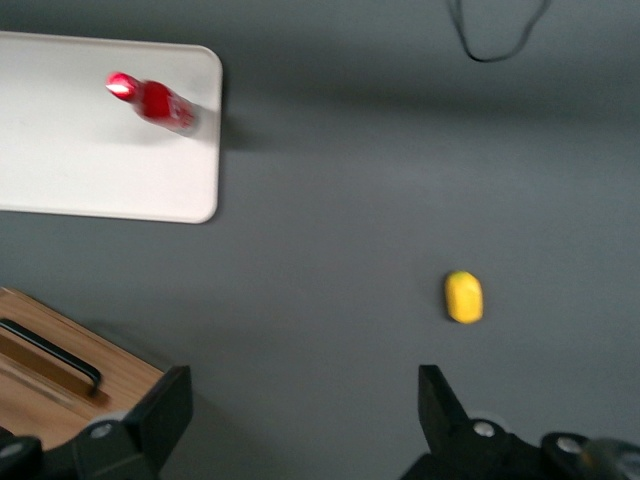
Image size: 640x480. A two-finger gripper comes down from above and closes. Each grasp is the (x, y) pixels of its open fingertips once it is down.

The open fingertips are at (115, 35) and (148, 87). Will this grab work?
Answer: No

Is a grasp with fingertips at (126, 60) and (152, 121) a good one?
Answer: Yes

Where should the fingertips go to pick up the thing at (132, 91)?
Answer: [[128, 124], [151, 66]]

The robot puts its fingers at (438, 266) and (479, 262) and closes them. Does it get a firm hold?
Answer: No

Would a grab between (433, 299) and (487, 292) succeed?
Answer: Yes

